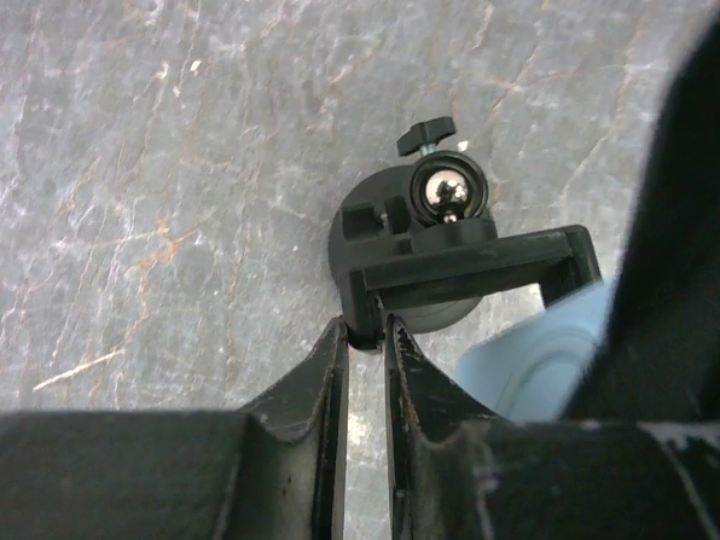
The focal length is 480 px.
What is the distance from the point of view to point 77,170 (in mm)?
346

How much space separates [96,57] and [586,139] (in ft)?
1.183

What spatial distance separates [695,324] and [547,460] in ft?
0.144

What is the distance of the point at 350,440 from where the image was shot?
0.313 meters

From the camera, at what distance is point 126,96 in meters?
0.349

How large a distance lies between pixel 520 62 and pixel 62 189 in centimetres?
34.1

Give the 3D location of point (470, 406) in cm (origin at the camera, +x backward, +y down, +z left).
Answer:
(-8.0, 2.3, -1.9)

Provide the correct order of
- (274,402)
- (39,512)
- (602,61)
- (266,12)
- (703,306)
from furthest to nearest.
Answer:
(266,12), (602,61), (274,402), (703,306), (39,512)

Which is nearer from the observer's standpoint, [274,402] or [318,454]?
[318,454]

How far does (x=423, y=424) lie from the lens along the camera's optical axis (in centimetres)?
6.9

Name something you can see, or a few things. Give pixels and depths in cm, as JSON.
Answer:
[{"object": "phone stand", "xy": [464, 261], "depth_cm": 13.5}]

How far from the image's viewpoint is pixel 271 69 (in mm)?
343

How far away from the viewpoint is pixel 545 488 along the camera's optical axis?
0.030 meters

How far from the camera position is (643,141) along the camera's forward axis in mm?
317

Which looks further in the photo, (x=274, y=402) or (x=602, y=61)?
(x=602, y=61)

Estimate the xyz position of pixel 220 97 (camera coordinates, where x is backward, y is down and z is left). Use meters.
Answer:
(-0.343, -0.125, 0.101)

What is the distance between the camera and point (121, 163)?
34.4 centimetres

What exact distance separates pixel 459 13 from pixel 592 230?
7.11 inches
